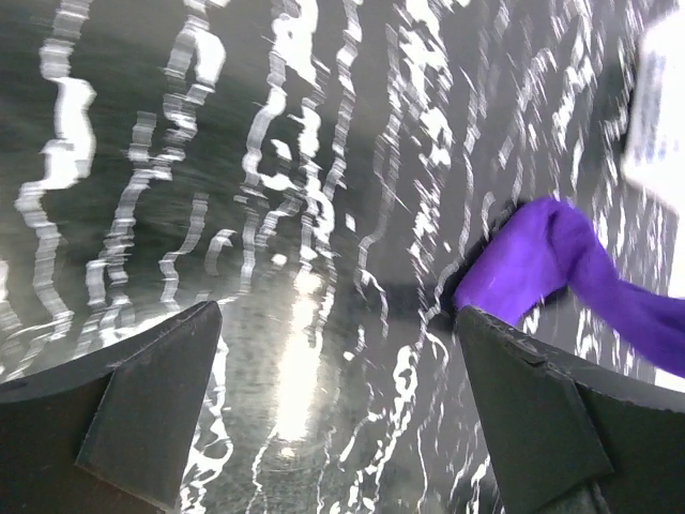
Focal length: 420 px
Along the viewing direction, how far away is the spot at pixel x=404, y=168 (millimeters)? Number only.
316
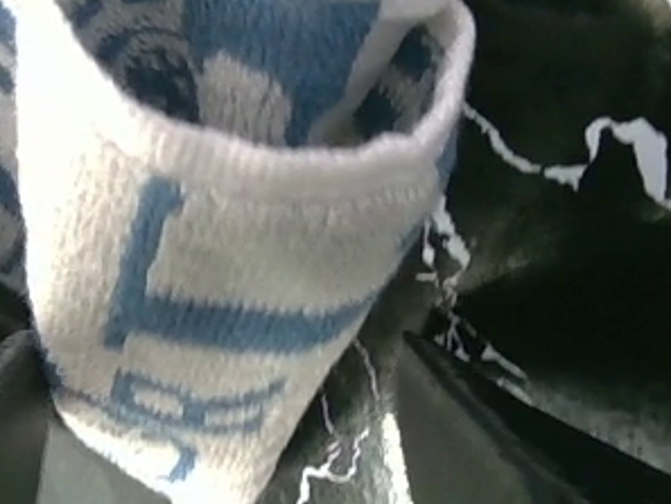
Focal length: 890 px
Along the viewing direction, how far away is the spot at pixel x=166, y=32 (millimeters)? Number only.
111
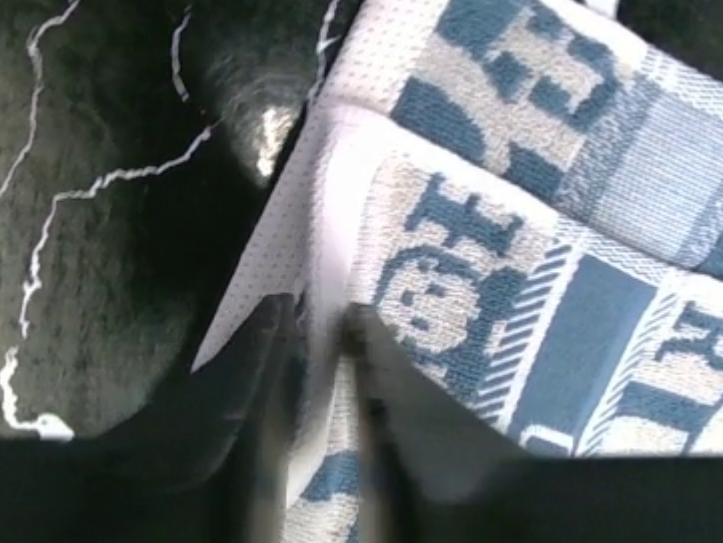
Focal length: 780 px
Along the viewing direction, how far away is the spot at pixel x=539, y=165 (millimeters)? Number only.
171
